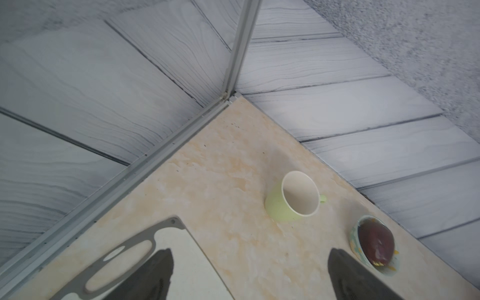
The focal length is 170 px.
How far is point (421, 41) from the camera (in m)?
0.291
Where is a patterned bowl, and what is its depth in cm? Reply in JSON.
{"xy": [387, 270], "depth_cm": 35.7}
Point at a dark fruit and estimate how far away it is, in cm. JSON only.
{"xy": [375, 236], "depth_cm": 36.5}
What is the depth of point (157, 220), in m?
0.301
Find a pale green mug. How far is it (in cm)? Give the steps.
Position in the image: (294, 199)
Endpoints: (275, 220), (313, 181)
Size in pixels = sqrt((313 - 275)**2 + (220 - 181)**2) = 54 px
Actual size ~ 10.4 cm
Distance from the camera = focal length * actual size / size in pixels = 170 * 10.4 / 54 = 32.7 cm
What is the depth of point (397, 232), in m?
0.483
